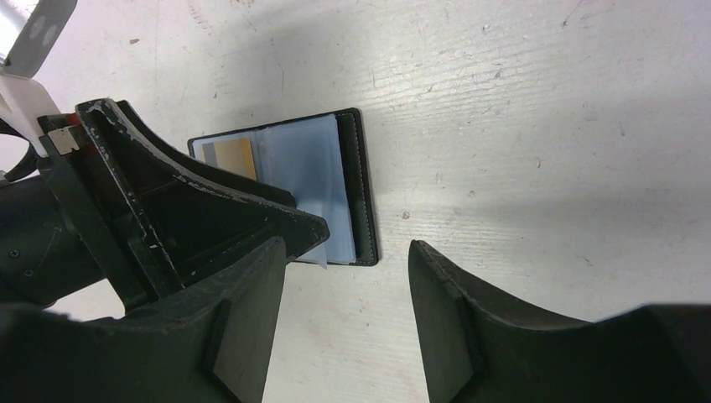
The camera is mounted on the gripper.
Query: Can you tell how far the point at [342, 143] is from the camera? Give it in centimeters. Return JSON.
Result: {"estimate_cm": 23.6}
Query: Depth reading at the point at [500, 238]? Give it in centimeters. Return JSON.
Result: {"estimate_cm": 21.0}
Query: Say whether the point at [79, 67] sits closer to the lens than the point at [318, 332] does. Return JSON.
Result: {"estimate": false}
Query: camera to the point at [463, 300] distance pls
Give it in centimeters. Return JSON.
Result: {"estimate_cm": 8.3}
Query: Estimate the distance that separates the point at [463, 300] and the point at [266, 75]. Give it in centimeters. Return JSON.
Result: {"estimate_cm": 22.4}
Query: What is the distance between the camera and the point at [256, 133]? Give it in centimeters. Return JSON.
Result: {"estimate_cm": 26.6}
